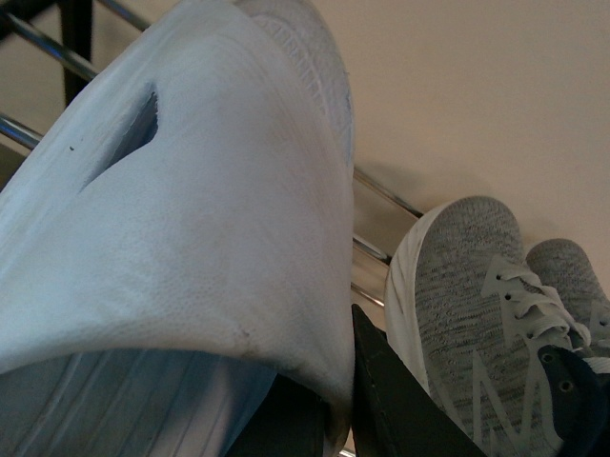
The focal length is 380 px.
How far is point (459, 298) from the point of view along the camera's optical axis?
0.676 feet

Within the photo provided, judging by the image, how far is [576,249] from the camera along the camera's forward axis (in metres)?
0.291

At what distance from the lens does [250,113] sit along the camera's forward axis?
0.239 ft

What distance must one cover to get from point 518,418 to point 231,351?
154 mm

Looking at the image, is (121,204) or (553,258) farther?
(553,258)

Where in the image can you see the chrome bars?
[371, 249]

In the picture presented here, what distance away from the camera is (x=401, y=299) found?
226 mm

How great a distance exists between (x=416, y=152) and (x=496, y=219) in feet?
0.251

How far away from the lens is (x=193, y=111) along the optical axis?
7.1 cm

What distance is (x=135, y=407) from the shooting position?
0.090 metres

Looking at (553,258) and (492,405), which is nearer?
(492,405)

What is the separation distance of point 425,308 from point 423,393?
0.150 m

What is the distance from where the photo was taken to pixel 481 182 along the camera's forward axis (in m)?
0.290

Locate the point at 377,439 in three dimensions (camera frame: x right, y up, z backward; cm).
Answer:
(1.2, -3.3, -6.1)

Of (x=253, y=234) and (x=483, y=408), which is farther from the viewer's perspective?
(x=483, y=408)

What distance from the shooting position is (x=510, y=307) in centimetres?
19.0

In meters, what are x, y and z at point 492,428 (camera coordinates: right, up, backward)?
(0.080, -0.084, -0.160)

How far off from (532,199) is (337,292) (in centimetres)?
27.5
